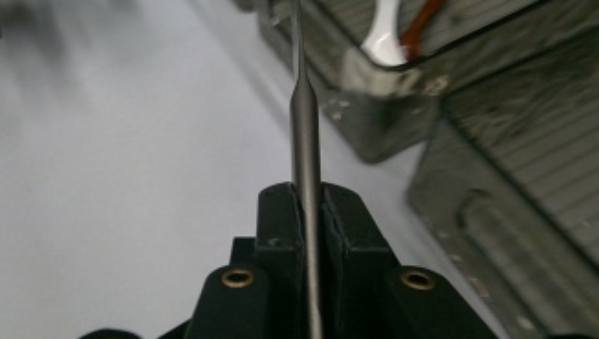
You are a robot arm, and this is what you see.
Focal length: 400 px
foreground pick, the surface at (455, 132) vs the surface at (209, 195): surface at (455, 132)
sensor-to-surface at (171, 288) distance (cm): 20.3
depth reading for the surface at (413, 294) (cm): 6.6
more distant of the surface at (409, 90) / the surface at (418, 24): surface at (418, 24)
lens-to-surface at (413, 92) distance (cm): 19.7
